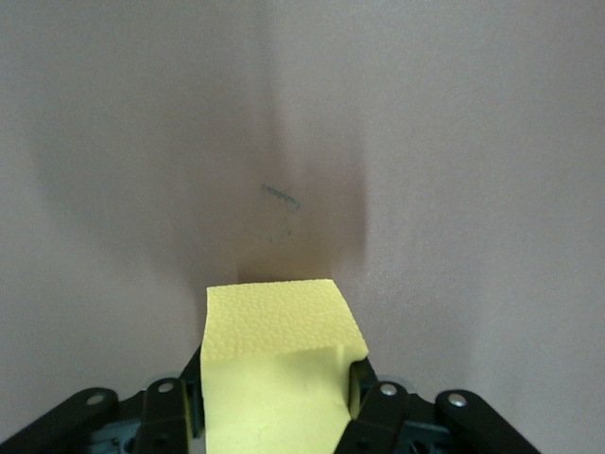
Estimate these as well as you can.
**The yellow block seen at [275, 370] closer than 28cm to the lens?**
Yes

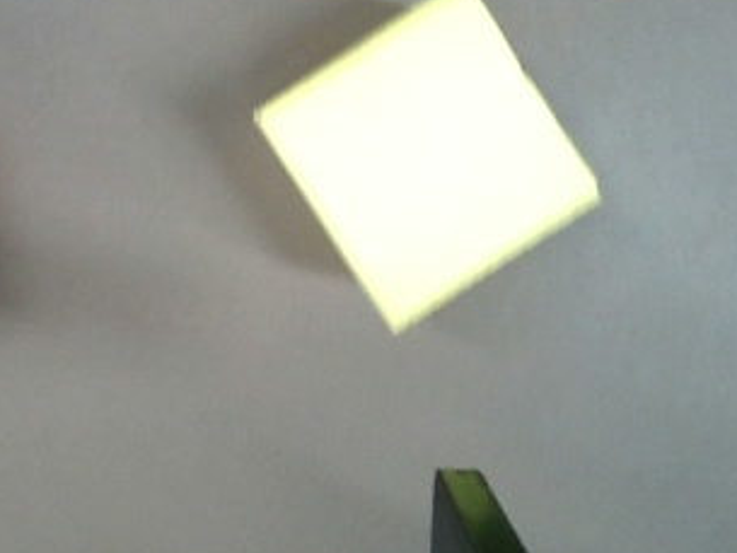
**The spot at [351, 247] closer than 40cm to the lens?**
Yes

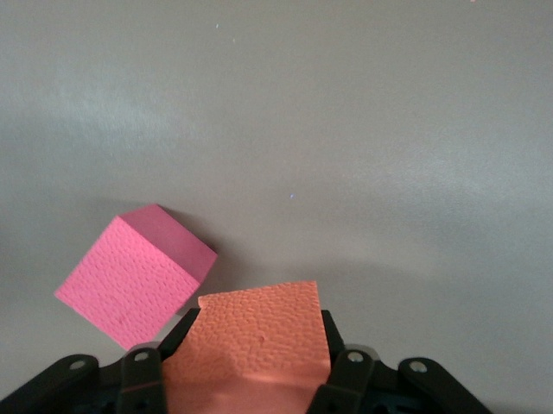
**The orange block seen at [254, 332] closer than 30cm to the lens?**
Yes

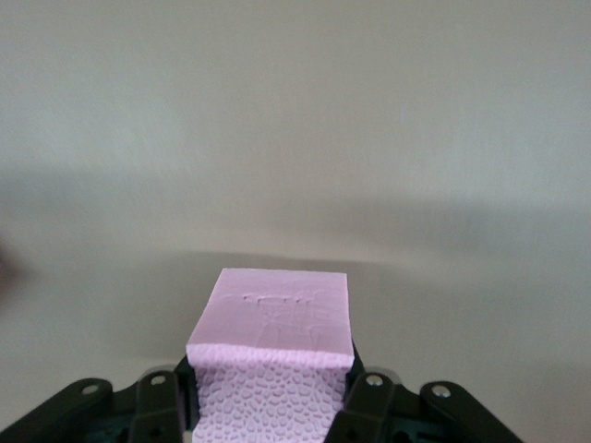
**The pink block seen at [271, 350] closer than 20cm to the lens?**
Yes

